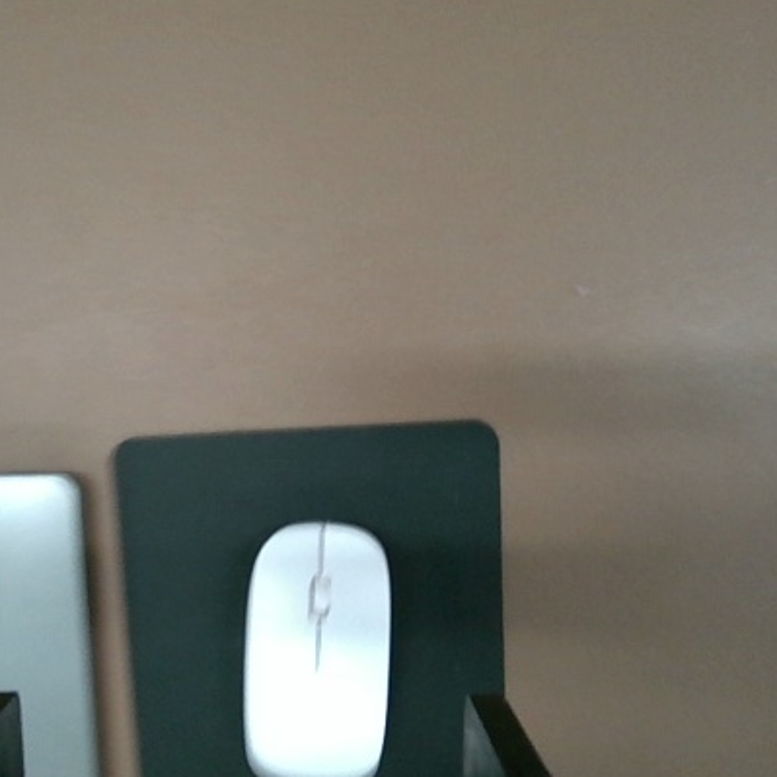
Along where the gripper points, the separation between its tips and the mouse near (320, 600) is 0.144 m.
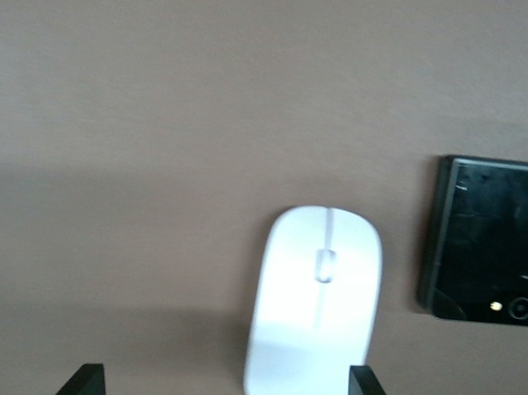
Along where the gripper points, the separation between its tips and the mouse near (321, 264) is 0.030 m.
